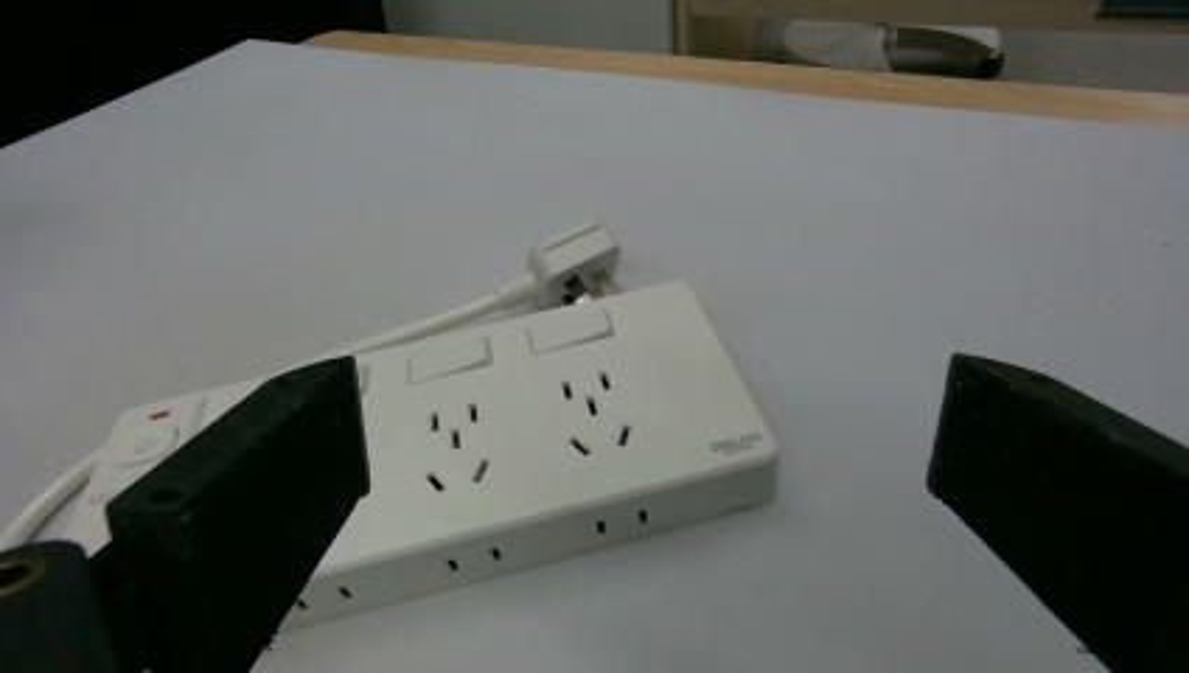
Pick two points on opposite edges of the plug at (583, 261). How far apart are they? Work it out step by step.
Physical size ≈ 3.5 cm
Edges: (533, 274), (617, 253)
Size in the image = √((617 - 533)² + (274 - 253)²) = 87 px
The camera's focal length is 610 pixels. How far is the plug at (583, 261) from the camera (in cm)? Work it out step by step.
Depth = focal length × physical size / size in the image = 610 × 3.5 / 87 = 24.5 cm
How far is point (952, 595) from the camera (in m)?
0.16
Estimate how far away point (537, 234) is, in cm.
31.0
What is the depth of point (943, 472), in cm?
9.0
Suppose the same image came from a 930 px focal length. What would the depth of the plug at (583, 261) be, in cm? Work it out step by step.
Depth = focal length × physical size / size in the image = 930 × 3.5 / 87 = 37.4 cm
